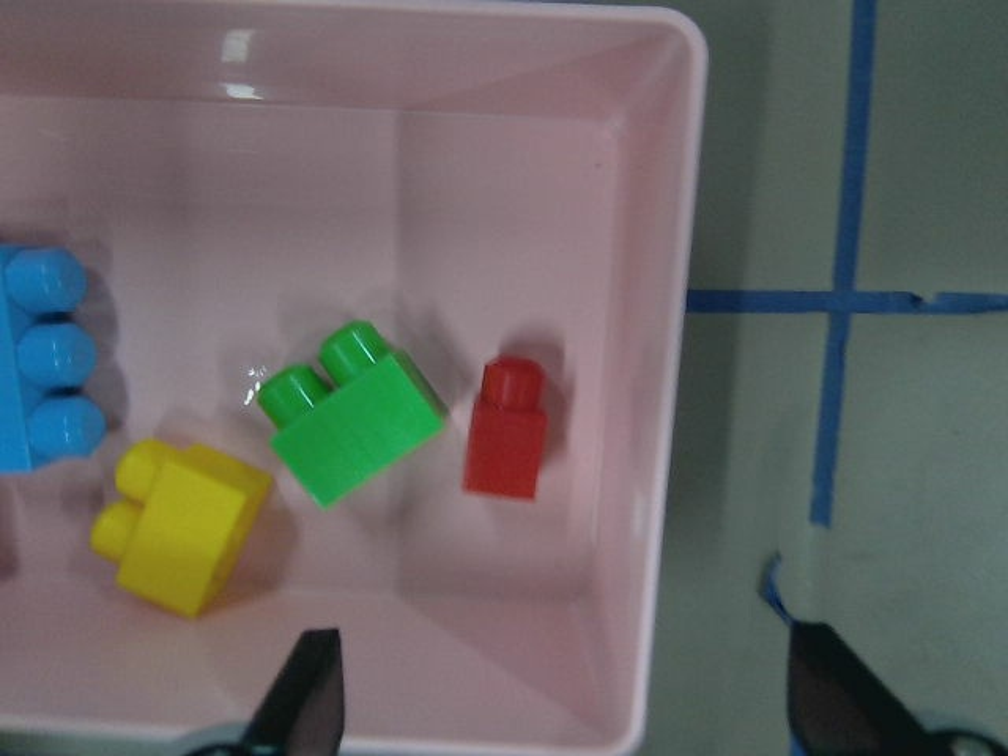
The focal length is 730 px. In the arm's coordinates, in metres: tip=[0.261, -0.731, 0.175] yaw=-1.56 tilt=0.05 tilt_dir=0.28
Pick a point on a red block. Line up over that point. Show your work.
Red block: pixel (507, 430)
Going straight down, the gripper lands at: (540, 481)
Error right in the picture ~ -0.014 m
Error up in the picture ~ 0.027 m
Picture right, in the arm's axes = (cos(yaw), sin(yaw)) = (cos(-1.56), sin(-1.56)) = (0.011, -1.000)
Picture up, in the arm's axes = (-sin(yaw), cos(yaw)) = (1.000, 0.011)
Move = error right * picture right + error up * picture up = -0.014 * (0.011, -1.000) + 0.027 * (1.000, 0.011) = (0.027, 0.014) m
New position = tip + move = (0.261, -0.731) + (0.027, 0.014) = (0.288, -0.717) m
Length of the move = sqrt(0.027**2 + 0.014**2) = 0.030 m
Lined up before the move (within 0.02 m)? 0.030 >= 0.02, so no
